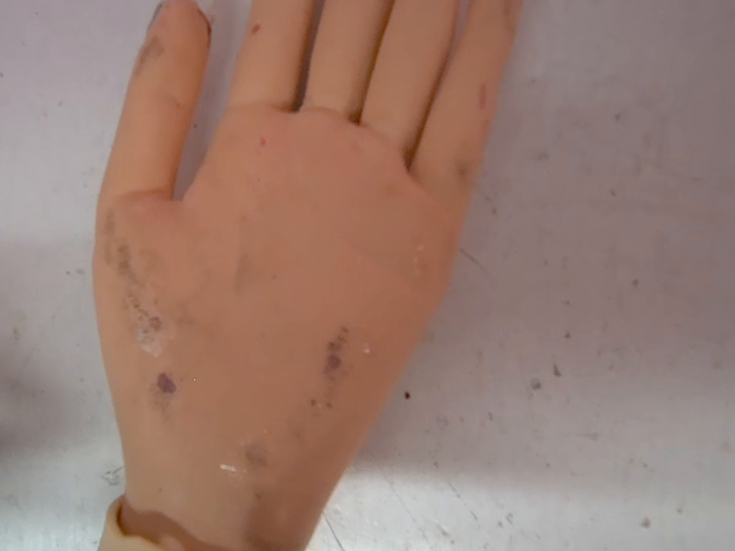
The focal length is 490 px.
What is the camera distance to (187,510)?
10.3 centimetres

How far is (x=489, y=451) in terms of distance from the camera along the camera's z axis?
0.149 metres

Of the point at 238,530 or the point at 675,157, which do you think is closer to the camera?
the point at 238,530

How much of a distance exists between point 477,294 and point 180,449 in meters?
0.090

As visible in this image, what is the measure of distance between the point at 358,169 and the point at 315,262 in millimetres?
22

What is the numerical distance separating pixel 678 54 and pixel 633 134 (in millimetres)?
21

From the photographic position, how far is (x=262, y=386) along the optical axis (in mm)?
107

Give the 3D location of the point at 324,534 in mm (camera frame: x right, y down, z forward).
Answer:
(-13, 74, 146)

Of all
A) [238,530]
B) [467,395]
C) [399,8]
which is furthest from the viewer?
[467,395]

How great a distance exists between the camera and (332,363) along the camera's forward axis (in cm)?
11.1

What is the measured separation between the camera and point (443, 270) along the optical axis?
0.124 m

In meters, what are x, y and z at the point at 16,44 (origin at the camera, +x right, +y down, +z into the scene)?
(-0.109, -0.069, 0.141)

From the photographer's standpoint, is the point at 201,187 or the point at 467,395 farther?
the point at 467,395

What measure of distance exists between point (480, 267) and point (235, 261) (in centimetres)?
7.2

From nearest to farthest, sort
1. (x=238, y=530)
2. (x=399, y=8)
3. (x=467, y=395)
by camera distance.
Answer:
(x=238, y=530)
(x=399, y=8)
(x=467, y=395)

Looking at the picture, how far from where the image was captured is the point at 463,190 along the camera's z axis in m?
0.128

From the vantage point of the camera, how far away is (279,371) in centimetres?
10.8

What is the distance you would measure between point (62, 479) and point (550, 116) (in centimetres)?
17.6

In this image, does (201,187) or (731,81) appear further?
(731,81)

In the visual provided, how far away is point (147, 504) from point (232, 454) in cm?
2.4

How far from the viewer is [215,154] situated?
0.388ft

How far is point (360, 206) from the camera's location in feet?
0.382

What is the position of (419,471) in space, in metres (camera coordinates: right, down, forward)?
(0.014, 0.054, 0.148)
